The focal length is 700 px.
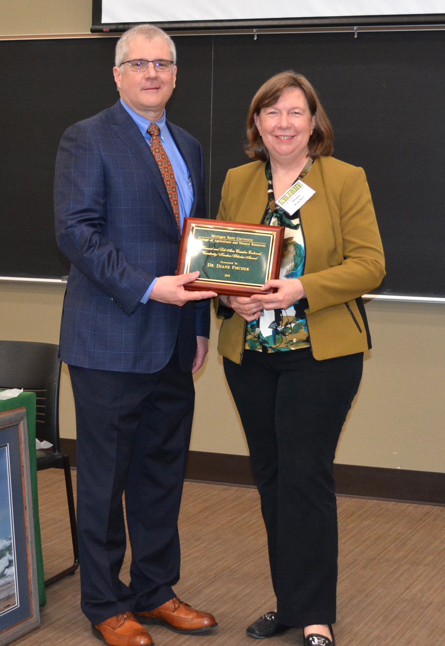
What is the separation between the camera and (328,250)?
2.29m

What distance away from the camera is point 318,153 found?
235 centimetres

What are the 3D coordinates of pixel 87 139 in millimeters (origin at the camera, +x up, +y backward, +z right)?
(605, -2291, -444)

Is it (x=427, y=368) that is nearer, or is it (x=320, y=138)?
(x=320, y=138)

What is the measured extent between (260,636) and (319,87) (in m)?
2.82

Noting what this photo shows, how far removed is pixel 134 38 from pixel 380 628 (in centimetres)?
226

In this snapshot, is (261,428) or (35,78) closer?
(261,428)

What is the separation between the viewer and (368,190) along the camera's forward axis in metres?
2.36

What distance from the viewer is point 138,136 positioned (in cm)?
235

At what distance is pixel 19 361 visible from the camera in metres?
3.08

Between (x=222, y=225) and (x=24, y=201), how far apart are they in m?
2.51

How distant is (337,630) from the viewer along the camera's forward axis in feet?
8.39

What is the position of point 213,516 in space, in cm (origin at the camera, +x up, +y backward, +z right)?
(-103, -372, -5)

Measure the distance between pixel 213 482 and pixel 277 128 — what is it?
2626 millimetres

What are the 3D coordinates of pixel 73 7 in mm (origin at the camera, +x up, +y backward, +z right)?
(1903, -4203, -899)

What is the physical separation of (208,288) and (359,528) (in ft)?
6.38

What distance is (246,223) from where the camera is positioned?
223 cm

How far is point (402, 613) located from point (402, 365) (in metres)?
1.61

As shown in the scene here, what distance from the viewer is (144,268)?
2320 mm

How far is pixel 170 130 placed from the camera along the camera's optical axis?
255 cm

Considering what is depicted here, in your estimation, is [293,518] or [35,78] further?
[35,78]
